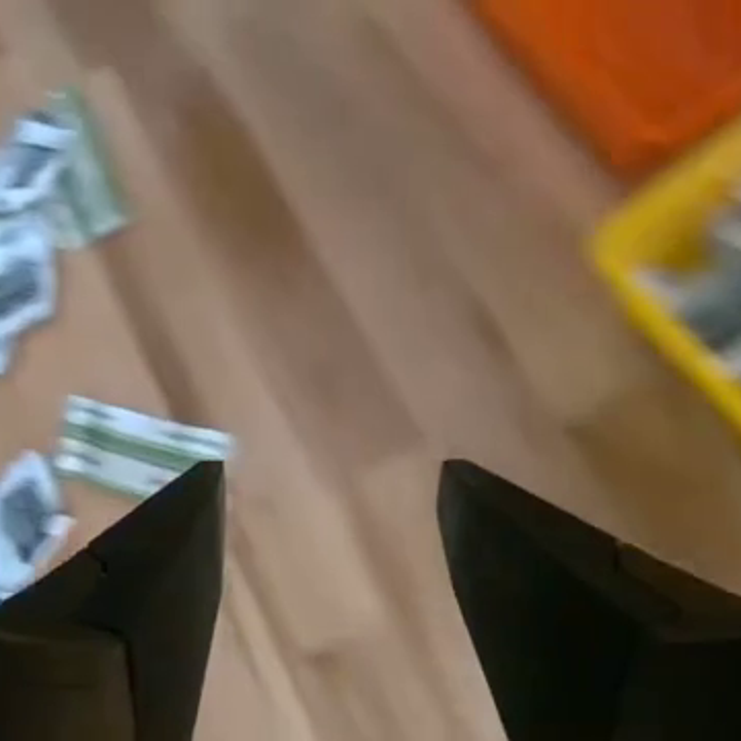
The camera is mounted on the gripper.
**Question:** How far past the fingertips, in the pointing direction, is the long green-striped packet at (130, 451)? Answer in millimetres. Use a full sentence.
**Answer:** The along-axis distance from the fingertips to the long green-striped packet at (130, 451) works out to 155 mm.

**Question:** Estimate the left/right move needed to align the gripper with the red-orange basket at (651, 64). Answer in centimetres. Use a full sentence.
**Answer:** The left/right gap between the gripper fingers and the red-orange basket at (651, 64) measures 12.7 cm right.

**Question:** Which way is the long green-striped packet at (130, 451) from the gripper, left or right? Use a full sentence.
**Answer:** Measured against the claw, the long green-striped packet at (130, 451) lies left.

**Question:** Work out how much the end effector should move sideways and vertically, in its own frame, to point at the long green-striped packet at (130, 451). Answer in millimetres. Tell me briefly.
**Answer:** You'd move 72 mm left and 75 mm down.

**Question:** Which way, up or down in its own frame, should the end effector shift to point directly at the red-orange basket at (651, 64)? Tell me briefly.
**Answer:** It's up.

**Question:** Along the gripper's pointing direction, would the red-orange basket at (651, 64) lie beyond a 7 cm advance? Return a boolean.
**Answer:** true

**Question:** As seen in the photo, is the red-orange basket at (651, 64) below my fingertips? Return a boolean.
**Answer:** False.

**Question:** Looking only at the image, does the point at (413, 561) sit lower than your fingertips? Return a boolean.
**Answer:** True.

